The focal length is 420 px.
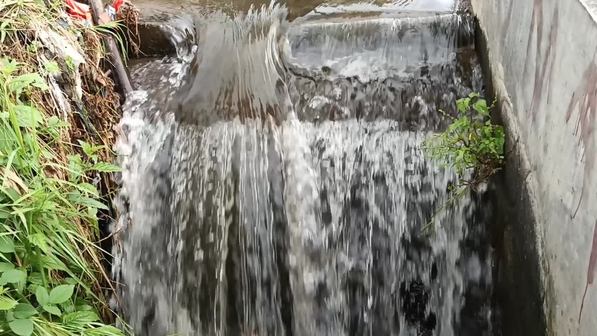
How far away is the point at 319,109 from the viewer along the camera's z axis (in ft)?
9.23

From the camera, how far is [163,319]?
2594 millimetres

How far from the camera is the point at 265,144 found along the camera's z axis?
2.67m

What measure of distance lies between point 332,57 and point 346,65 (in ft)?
0.41

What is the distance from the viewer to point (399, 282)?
8.42 ft

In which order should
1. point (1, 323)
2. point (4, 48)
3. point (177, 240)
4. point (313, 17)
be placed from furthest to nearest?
1. point (313, 17)
2. point (177, 240)
3. point (4, 48)
4. point (1, 323)

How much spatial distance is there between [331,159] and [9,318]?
1.78m

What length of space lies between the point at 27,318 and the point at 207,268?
1.01m

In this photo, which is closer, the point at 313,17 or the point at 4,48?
the point at 4,48

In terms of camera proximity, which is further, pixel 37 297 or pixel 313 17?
pixel 313 17

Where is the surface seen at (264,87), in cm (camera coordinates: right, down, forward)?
(-24, -56, 296)

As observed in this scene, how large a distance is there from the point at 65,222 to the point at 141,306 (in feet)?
2.55

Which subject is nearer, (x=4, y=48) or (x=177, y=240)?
(x=4, y=48)

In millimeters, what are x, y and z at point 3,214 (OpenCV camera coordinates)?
(-1223, 194, 1755)

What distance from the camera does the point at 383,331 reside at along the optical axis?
260cm

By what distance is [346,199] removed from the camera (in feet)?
8.52

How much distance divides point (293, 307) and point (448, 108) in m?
1.60

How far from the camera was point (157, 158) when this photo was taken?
272cm

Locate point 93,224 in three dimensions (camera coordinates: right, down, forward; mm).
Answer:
(-1119, 310, 2320)

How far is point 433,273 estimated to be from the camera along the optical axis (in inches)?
99.4

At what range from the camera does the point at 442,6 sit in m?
3.22

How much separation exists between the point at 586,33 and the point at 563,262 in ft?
2.74

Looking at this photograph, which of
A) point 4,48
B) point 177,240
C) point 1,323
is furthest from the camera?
point 177,240
